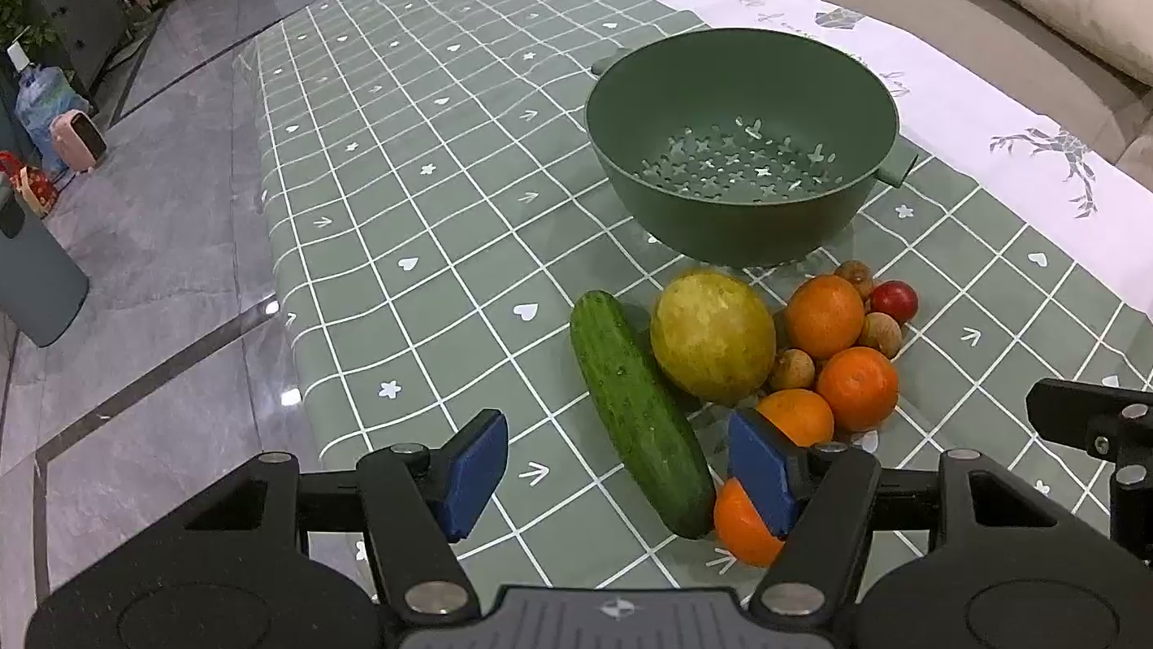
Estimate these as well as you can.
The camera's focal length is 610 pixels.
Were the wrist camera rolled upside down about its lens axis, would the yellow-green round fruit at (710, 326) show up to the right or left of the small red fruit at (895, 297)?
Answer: right
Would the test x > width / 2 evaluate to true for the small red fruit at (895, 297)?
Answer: yes
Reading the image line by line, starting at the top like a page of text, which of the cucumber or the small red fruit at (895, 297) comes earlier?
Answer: the small red fruit
